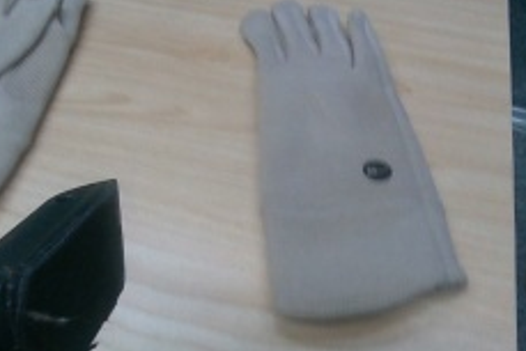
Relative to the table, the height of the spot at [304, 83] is 2 centimetres.
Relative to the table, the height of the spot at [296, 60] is 2 centimetres.
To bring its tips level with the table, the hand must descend 11 centimetres.
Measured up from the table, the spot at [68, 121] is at 0 centimetres.
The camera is 19 centimetres above the table.
